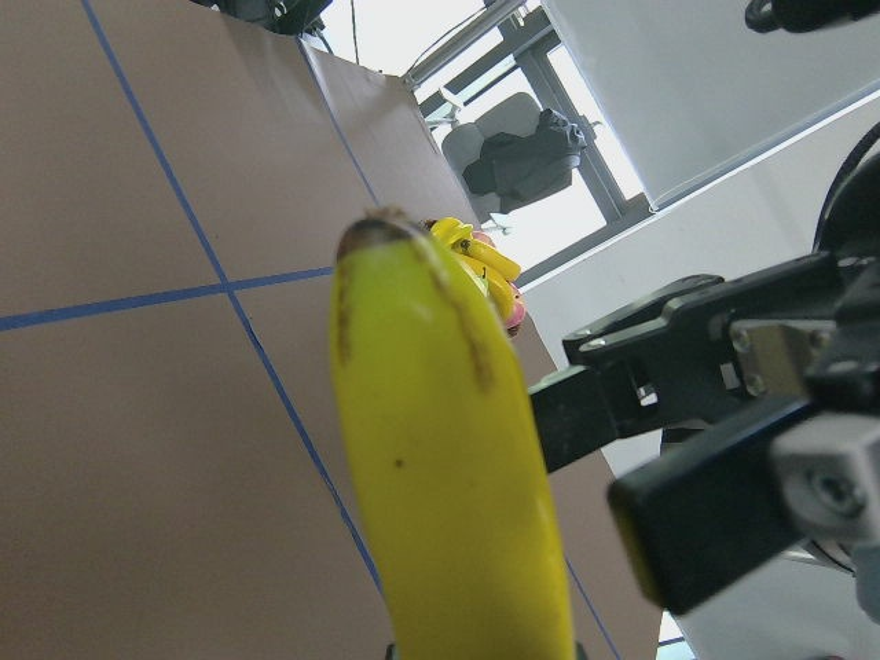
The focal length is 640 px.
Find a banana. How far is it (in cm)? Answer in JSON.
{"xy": [454, 495], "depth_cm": 10.4}
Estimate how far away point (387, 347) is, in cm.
10.6
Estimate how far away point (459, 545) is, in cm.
10.4
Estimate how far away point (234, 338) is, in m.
0.627
